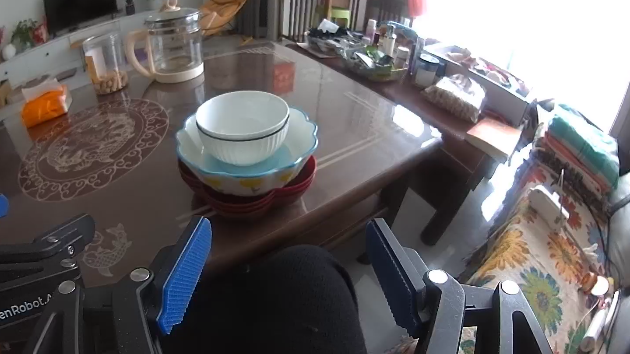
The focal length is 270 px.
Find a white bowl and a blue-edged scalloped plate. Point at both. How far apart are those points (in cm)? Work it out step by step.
White bowl: at (234, 141), depth ≈ 28.0 cm
Blue-edged scalloped plate: at (279, 169), depth ≈ 27.6 cm
Offset in the image plane ≈ 5.6 cm
Depth offset = 28.0 - 27.6 = 0.4 cm
Distance = sqrt(offset in the image plane^2 + depth offset^2) = sqrt(5.6^2 + 0.4^2) = 5.6 cm
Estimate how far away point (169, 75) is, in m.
0.640
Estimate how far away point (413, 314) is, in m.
0.064
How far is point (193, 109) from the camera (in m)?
0.550
